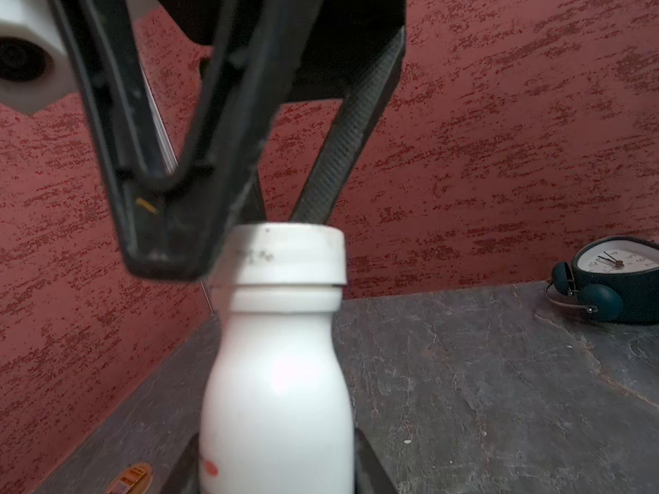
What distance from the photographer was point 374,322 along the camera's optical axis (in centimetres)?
55.0

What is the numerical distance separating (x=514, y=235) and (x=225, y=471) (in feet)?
1.98

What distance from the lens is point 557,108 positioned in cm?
52.2

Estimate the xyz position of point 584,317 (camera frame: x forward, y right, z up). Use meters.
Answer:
(0.449, 0.275, -0.072)

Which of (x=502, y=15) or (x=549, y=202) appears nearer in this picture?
(x=502, y=15)

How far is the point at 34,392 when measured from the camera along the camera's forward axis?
1.432 ft

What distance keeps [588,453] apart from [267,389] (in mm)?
336

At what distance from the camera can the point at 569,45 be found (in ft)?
1.63

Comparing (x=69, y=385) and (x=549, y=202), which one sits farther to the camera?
(x=549, y=202)

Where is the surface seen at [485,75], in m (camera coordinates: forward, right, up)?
(0.529, 0.205, 0.218)

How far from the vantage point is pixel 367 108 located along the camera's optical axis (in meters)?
0.11

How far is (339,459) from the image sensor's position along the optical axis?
0.237 feet

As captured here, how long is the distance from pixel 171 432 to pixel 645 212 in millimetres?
668

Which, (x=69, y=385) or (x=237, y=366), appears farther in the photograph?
(x=69, y=385)

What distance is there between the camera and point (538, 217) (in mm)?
577

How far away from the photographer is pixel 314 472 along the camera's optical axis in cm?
6.8

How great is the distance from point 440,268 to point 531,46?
1.031ft

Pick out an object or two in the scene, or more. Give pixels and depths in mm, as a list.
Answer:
- bottle (278,398): 68 mm
